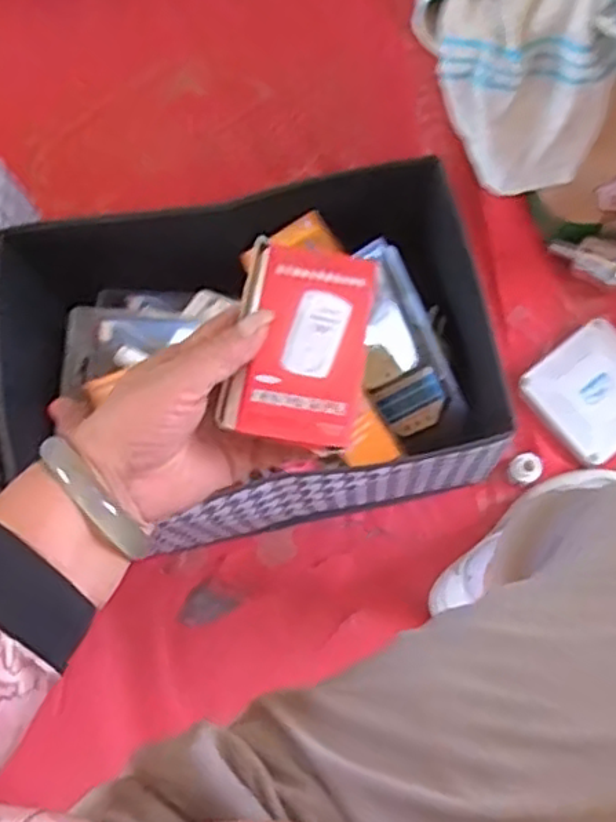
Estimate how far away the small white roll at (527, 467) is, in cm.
80.3
